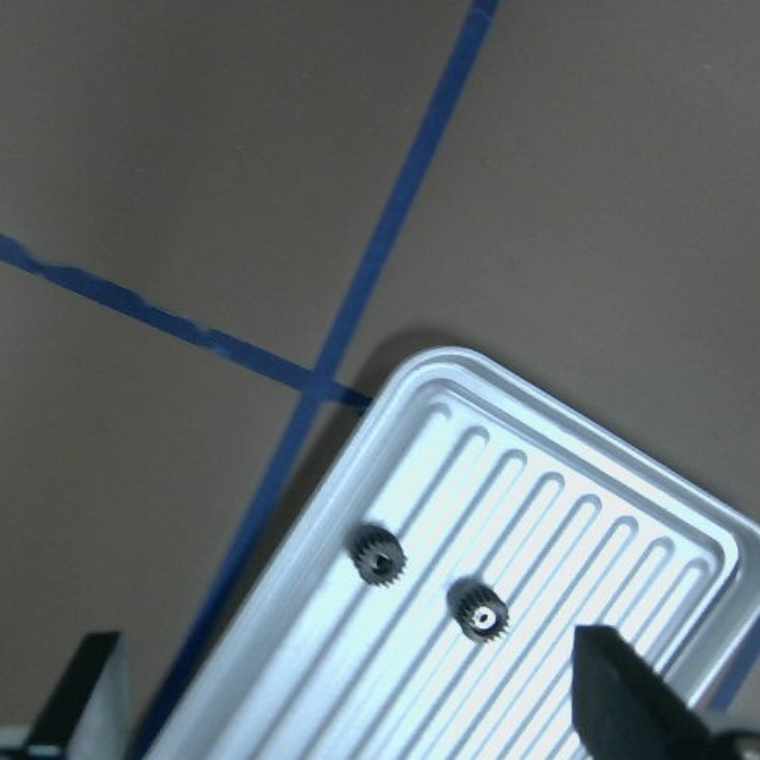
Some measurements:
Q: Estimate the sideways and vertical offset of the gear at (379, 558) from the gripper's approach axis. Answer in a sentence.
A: In the end effector's frame, pointing the fingers straight at the gear at (379, 558) calls for a shift of 2.6 centimetres right and 3.6 centimetres down.
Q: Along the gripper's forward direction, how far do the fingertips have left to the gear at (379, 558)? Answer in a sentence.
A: The remaining forward travel before the fingers are even with the gear at (379, 558) is 15.5 centimetres.
